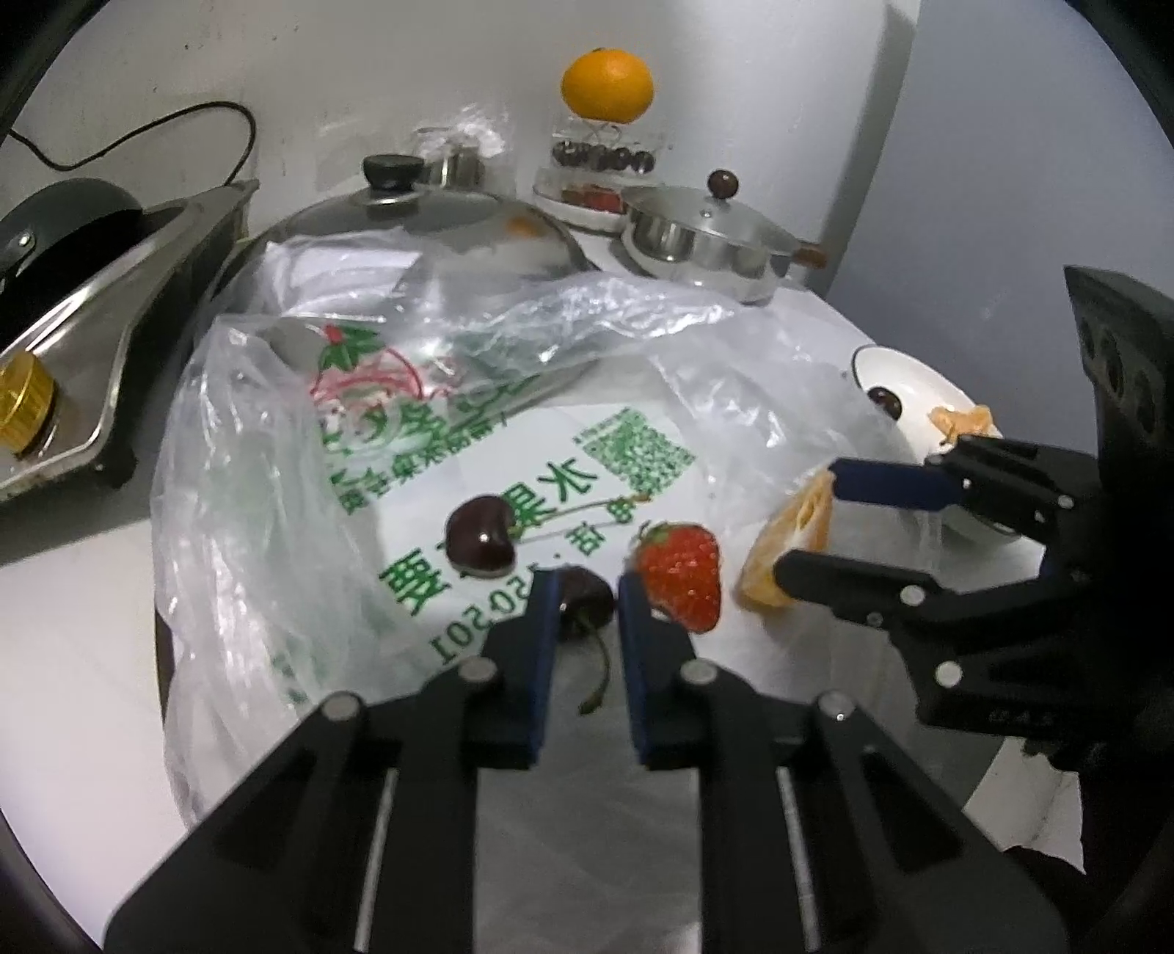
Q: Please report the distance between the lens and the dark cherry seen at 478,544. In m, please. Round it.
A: Roughly 0.14 m.
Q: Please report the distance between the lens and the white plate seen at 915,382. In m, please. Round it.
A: Roughly 0.30 m.
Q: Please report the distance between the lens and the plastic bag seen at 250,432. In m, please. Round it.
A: Roughly 0.09 m.
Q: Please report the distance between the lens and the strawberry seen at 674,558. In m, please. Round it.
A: Roughly 0.14 m.
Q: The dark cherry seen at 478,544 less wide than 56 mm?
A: Yes.
